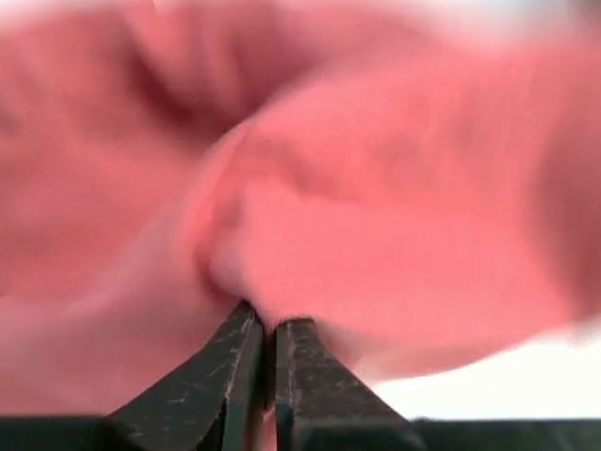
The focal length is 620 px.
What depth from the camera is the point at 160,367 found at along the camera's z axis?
0.583 ft

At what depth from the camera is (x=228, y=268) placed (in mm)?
145

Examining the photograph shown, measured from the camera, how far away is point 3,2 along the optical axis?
0.312 m

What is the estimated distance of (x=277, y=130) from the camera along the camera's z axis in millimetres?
173

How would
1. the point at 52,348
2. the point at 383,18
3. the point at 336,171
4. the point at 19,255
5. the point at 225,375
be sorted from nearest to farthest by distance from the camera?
1. the point at 225,375
2. the point at 336,171
3. the point at 52,348
4. the point at 19,255
5. the point at 383,18

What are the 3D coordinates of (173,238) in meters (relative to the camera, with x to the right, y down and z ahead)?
(-0.032, 0.003, 0.156)

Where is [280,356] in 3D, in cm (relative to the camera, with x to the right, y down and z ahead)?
(-0.3, 2.3, 10.6)

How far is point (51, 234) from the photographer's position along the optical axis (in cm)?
28.8

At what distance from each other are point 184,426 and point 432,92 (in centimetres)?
16.0

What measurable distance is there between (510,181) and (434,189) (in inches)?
1.34

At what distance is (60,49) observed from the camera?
0.303m

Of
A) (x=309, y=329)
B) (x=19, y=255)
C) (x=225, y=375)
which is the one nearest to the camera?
(x=225, y=375)

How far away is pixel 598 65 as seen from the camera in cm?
22.4

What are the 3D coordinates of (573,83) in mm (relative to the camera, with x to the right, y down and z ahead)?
(98, -51, 224)

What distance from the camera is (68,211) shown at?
0.955ft

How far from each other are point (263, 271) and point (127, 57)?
0.209 meters

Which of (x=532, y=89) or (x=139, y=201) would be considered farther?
(x=139, y=201)

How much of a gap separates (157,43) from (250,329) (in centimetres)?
23.0

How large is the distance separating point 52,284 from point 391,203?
0.170m

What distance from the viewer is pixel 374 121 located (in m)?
0.192

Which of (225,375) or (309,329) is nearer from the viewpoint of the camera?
(225,375)

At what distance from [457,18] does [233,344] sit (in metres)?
0.349

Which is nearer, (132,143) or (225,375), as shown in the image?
(225,375)
